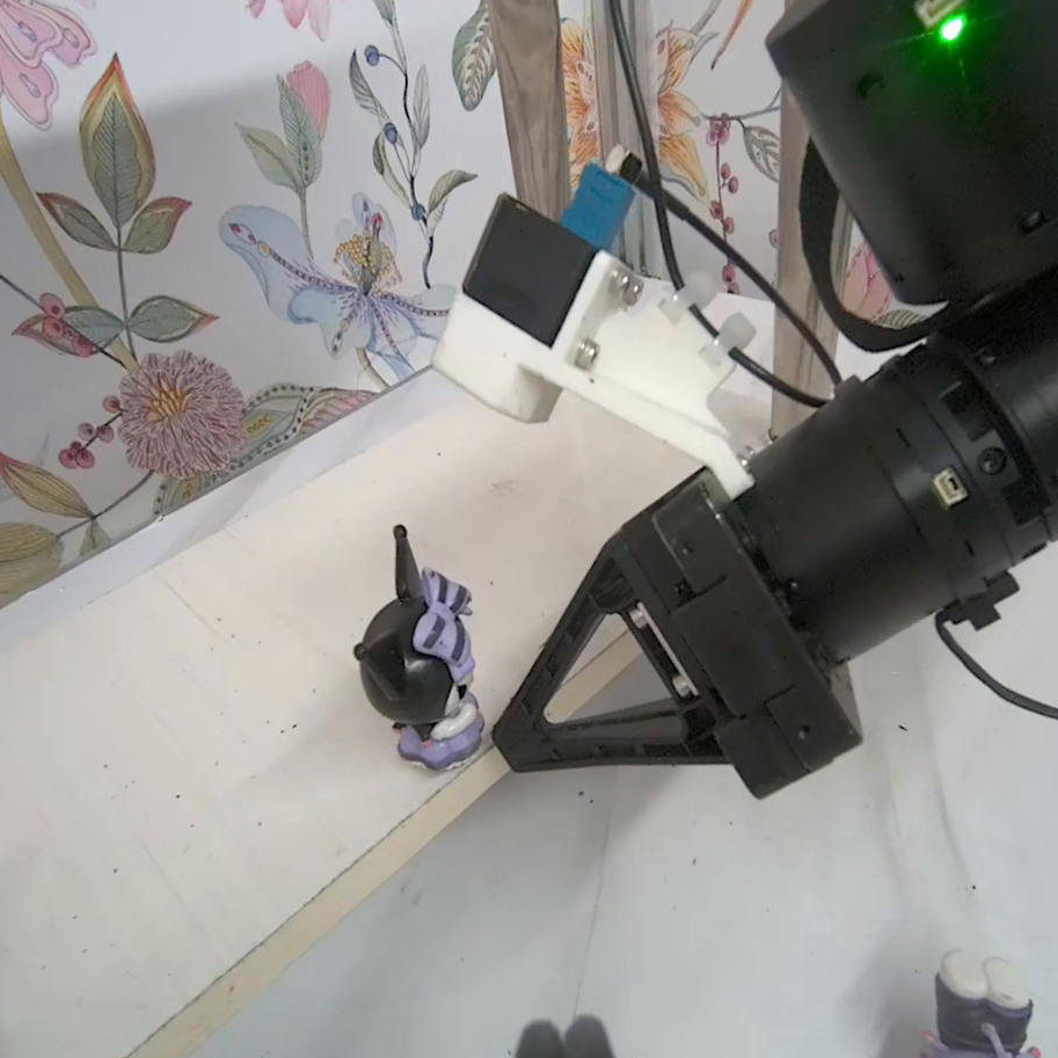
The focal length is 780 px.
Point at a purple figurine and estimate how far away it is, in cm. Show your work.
Pixel: (417, 655)
Opposite edges: (355, 655), (470, 643)
Size in pixels = √((470 − 355)² + (655 − 643)²) = 116 px
Physical size ≈ 3.3 cm
Distance from the camera = focal length × physical size / size in pixels = 780 × 3.3 / 116 = 22.2 cm
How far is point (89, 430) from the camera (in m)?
0.52
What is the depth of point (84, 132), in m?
0.47
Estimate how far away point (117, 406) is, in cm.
52.5
